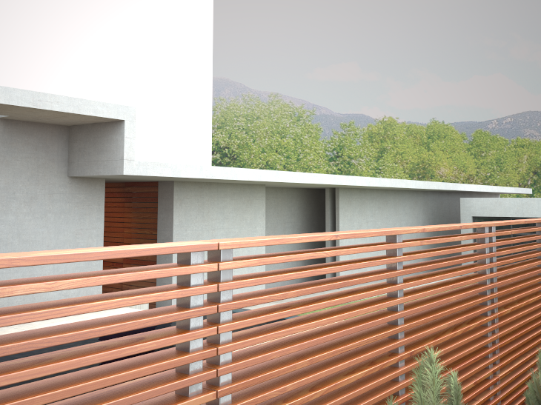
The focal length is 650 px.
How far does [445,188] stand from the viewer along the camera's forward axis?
2252cm

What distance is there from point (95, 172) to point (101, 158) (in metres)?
0.28

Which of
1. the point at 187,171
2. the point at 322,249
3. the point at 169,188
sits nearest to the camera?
the point at 322,249

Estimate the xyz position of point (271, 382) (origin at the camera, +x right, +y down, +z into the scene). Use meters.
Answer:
(0.00, 0.85, 3.21)

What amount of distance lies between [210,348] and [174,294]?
34 cm

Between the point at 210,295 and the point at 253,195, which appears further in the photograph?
the point at 253,195

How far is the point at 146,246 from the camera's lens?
8.19 feet

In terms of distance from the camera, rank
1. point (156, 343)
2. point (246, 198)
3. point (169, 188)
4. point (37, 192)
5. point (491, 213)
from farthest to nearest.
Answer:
point (491, 213) > point (246, 198) > point (169, 188) > point (37, 192) > point (156, 343)

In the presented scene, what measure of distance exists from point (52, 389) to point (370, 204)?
19.6 metres

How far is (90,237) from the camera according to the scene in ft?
40.1

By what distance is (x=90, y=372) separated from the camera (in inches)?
92.8

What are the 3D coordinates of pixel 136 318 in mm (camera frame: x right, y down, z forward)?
(-491, 421, 2443)

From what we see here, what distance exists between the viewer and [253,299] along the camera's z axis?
2.95 meters

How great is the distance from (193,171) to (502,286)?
721 cm

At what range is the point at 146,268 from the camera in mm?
2524

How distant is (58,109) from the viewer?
981 centimetres

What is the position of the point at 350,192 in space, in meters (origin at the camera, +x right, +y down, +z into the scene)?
(2.44, -0.31, 20.23)

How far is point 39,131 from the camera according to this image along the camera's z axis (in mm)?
11270

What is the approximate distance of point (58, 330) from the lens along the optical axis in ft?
7.21

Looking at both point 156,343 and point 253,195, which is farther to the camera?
point 253,195

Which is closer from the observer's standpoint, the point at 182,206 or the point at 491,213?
the point at 182,206

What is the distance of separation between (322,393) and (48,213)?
9088 mm

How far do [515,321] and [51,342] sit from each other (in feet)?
17.2
